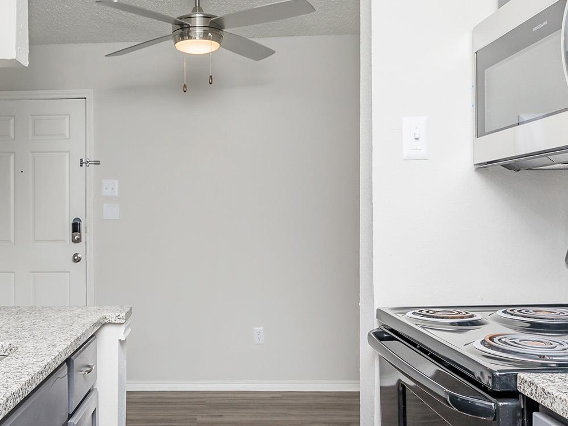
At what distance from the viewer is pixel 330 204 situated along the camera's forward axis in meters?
4.52

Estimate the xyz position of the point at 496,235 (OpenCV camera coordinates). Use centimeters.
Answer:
(60, 7, 197)

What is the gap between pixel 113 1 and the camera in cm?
256

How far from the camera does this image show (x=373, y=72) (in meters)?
1.96

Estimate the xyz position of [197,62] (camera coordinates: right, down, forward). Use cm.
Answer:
(-60, -101, 446)

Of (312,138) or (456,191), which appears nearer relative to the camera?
(456,191)

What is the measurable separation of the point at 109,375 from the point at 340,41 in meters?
3.19

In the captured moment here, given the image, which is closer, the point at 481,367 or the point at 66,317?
the point at 481,367

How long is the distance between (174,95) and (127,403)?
6.73ft

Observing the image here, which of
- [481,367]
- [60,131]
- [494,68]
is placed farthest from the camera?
[60,131]

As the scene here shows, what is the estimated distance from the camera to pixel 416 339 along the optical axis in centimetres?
161

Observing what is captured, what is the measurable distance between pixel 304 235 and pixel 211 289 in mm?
732

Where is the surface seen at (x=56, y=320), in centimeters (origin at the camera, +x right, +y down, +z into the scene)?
(-65, 31, 182)

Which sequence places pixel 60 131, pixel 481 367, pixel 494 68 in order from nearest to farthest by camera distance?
pixel 481 367 → pixel 494 68 → pixel 60 131

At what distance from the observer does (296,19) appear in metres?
4.11

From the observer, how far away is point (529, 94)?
5.40ft

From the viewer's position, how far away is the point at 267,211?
450 cm

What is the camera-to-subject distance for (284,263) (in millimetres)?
4498

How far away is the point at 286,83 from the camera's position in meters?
4.50

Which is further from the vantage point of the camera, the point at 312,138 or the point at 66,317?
the point at 312,138

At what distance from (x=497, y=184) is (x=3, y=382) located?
144cm

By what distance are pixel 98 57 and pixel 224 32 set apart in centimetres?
160

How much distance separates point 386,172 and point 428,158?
0.41 feet
